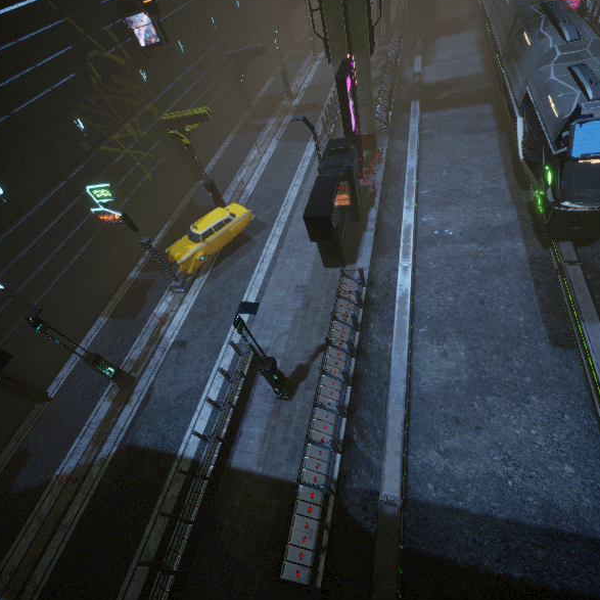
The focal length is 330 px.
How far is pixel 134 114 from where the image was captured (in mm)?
20574

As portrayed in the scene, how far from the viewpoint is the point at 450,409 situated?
12.0 m

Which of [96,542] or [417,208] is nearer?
[96,542]

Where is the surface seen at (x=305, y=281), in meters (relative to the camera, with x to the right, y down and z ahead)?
(0.26, -0.93, 16.22)

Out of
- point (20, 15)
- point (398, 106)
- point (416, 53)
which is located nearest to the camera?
point (20, 15)

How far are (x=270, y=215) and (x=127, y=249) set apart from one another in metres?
9.17

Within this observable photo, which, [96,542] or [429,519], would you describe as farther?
[96,542]

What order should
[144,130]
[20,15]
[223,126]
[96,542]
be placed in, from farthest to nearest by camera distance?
[223,126] > [144,130] > [20,15] > [96,542]

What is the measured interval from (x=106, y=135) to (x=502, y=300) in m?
22.5

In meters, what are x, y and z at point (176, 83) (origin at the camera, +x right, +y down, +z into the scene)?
(-8.92, -15.66, 23.51)

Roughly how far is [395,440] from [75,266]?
1733 cm

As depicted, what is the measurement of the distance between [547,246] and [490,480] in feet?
36.1

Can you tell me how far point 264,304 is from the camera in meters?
16.0

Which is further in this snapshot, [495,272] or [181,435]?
[495,272]

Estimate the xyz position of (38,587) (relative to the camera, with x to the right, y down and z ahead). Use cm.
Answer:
(-848, 931, 1087)

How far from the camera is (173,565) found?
965cm

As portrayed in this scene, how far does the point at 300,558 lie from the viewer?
9100mm

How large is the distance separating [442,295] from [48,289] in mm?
18732

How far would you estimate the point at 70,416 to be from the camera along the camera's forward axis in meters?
14.8

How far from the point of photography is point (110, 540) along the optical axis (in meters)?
11.2

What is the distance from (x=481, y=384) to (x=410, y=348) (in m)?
2.87

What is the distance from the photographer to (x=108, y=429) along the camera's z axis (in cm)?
1382

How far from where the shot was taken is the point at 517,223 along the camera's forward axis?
16473 mm
